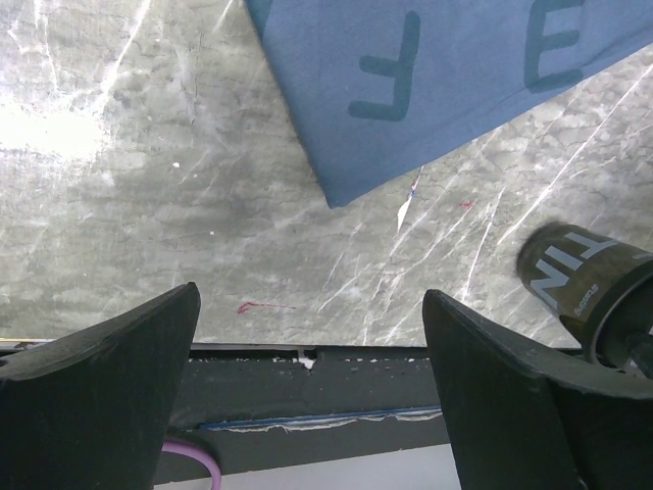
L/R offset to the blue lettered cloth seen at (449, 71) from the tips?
right by 77 mm

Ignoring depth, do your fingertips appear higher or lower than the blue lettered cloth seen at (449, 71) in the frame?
lower

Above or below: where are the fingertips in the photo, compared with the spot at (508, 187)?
below

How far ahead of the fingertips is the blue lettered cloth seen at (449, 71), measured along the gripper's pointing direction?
roughly 148 mm

